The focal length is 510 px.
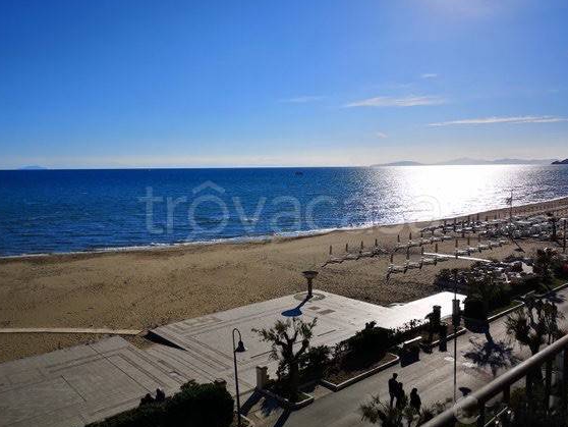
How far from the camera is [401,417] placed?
1196cm

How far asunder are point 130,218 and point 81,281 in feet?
138

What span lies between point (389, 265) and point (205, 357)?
64.9 ft

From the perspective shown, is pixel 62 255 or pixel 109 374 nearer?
pixel 109 374

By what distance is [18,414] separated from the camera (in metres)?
15.3

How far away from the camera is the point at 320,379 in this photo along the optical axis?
1639 centimetres

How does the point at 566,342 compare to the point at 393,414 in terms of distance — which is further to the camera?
the point at 393,414

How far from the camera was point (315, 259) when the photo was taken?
39915 mm

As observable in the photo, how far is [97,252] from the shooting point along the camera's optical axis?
47.9m

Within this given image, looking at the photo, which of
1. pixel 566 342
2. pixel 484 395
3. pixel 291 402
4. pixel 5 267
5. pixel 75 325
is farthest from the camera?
pixel 5 267

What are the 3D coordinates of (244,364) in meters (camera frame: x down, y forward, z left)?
(5.42, 18.44, 1.41)

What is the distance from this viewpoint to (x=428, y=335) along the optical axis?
2013 cm

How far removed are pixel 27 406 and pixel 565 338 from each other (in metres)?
16.8

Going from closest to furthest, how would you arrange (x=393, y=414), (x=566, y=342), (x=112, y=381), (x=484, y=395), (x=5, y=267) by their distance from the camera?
1. (x=484, y=395)
2. (x=566, y=342)
3. (x=393, y=414)
4. (x=112, y=381)
5. (x=5, y=267)

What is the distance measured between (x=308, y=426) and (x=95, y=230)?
55.1m

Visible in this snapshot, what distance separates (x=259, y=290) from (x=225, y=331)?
7971 millimetres

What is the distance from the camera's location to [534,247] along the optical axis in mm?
43695

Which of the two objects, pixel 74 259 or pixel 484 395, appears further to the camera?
pixel 74 259

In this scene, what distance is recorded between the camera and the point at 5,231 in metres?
61.1

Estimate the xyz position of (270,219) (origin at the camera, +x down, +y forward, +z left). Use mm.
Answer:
(915, 75586, 2030)

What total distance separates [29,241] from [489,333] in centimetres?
4957

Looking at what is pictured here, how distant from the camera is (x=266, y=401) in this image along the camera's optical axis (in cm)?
1528

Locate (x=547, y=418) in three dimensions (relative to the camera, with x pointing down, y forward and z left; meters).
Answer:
(1.29, 3.20, -1.65)
